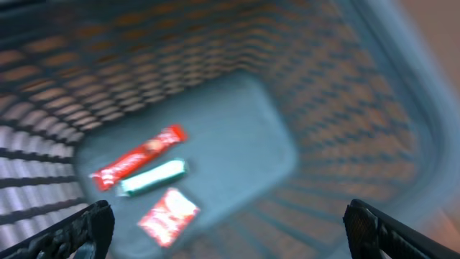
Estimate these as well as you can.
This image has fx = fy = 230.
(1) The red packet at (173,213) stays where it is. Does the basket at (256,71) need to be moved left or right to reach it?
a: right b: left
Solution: b: left
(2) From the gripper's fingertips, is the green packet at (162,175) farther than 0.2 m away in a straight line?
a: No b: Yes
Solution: b: Yes
